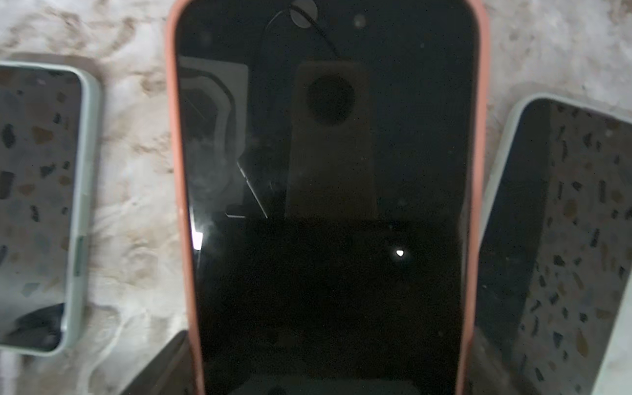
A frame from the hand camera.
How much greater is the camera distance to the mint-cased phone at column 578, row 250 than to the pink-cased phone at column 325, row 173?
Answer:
Looks like 3.0 in.
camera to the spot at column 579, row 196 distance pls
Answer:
6.1 in, roughly.
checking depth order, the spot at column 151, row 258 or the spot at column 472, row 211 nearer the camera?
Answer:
The nearer one is the spot at column 472, row 211.
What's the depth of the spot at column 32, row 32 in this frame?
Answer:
Its depth is about 7.6 in.
